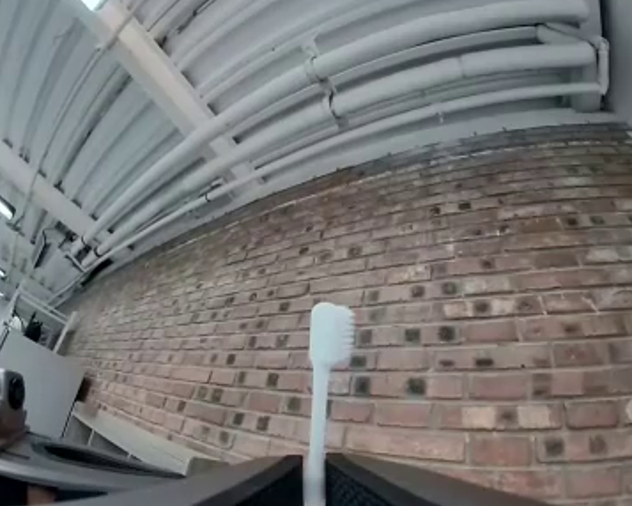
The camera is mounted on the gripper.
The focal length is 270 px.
1. Need depth of the point at (84,239) from the camera. [centimeters] Format: JSON
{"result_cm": 188.2}
2. Pick the farther one: the white toothbrush at (317,462) or the point at (252,328). Format: JSON
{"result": "point at (252,328)"}
3. What's the range from the camera to the point at (236,262)? [centimeters] Format: JSON
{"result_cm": 110.9}
4. what is distance of the point at (101,475) to the camera
[centimeters] Format: JSON
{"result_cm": 7.1}
5. Is distance camera to the point at (342,402) smaller than 27 cm? Format: JSON
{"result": false}
6. How much distance separates the camera from the point at (480,397)? [centimeters] Format: JSON
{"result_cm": 39.9}
7. Distance of the point at (236,262) relative to the white toothbrush at (317,462)? [centimeters] Format: JSON
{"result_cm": 107.4}
